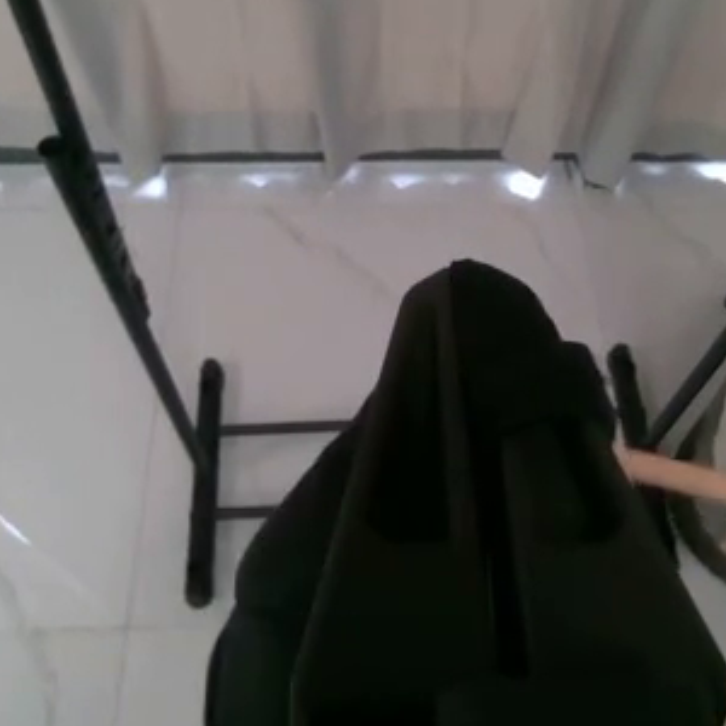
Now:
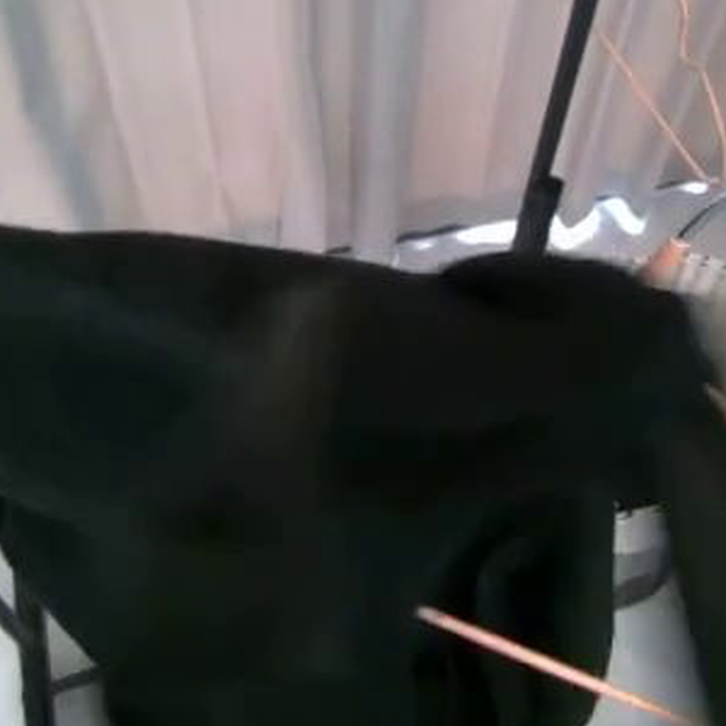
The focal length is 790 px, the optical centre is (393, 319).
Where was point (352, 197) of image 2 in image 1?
[595, 103]
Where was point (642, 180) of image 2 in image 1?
out of view
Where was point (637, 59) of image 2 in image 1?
out of view
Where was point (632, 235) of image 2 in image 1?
out of view
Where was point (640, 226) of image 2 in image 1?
out of view
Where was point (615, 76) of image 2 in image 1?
out of view
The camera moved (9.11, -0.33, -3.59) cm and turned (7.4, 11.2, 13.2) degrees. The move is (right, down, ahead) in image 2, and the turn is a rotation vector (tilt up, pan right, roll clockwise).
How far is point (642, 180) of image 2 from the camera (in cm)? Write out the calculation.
Match in image 1: out of view, so can't triangulate
Estimated depth ≈ 187.3 cm
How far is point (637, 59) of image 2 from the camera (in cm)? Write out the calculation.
Match in image 1: out of view, so can't triangulate
Estimated depth ≈ 160.6 cm
